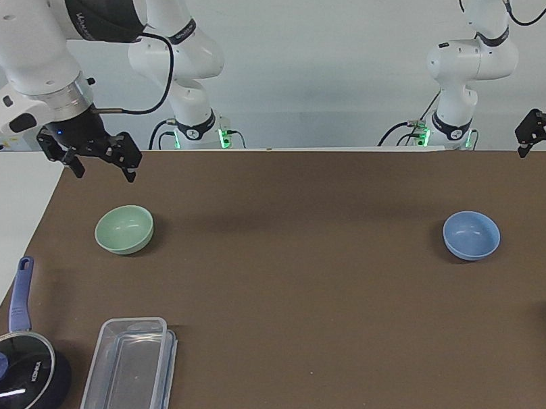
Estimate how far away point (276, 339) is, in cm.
90.7
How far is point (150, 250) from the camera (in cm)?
102.8
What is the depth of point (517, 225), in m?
1.10
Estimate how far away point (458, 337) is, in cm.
91.7
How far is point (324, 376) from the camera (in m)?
0.86
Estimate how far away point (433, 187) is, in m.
1.18
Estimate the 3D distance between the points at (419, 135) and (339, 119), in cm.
59.8
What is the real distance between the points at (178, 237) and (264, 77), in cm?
96.4
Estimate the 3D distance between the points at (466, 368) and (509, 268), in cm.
28.9
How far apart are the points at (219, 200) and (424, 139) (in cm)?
72.1
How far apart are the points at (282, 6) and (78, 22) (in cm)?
111.9
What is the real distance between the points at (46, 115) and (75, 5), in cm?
14.7
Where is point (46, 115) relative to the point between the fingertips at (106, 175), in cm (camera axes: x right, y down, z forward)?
1.6, -5.7, -18.2
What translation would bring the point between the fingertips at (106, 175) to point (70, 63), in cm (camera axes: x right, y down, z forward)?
5.5, -12.2, -19.5
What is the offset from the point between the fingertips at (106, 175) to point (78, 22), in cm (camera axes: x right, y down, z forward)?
6.9, -17.3, -20.0
